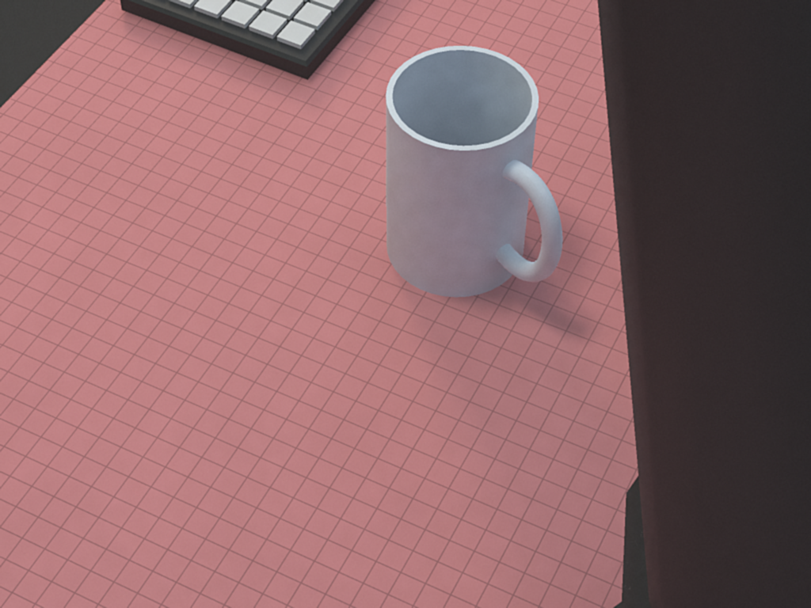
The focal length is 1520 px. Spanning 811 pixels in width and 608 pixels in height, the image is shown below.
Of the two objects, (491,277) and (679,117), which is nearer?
(679,117)

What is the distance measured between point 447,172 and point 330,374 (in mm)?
118

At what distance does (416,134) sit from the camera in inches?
27.76

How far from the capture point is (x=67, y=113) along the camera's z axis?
2.835ft

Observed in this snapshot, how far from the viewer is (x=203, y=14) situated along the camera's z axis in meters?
0.90

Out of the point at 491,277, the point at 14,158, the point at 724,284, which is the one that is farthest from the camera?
the point at 14,158

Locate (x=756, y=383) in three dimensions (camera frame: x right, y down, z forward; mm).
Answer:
(85, 19, 368)

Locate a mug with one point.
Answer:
(464, 188)

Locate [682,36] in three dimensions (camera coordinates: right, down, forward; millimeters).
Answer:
(54, -52, 296)

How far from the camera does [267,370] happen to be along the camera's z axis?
0.75 meters

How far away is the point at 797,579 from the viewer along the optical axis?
0.44m

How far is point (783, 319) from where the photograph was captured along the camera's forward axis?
34.8cm

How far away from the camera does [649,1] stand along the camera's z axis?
0.30m

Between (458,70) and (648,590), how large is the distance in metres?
0.32

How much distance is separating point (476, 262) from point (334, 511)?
148 millimetres

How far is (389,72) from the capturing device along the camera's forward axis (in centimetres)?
88.8

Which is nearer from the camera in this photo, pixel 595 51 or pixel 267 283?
pixel 267 283

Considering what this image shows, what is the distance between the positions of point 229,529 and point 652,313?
0.36 metres
